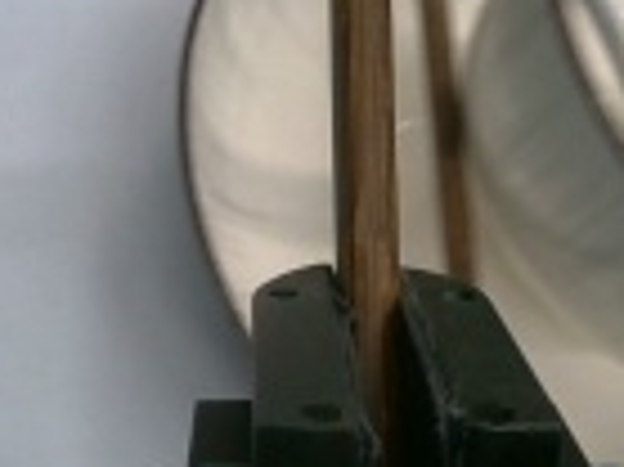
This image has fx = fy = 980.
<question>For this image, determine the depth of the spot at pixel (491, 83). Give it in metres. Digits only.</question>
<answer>0.181</answer>
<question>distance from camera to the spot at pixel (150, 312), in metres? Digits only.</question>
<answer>0.196</answer>
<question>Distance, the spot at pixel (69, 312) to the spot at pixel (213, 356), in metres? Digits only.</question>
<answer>0.030</answer>
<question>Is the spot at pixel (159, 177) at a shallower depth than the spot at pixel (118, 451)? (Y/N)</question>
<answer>N</answer>
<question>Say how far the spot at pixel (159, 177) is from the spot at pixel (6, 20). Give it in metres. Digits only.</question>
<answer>0.048</answer>
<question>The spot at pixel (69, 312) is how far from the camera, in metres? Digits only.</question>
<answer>0.189</answer>
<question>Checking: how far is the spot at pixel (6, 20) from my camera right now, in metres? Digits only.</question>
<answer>0.213</answer>
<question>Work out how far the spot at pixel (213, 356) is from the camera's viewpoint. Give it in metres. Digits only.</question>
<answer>0.196</answer>
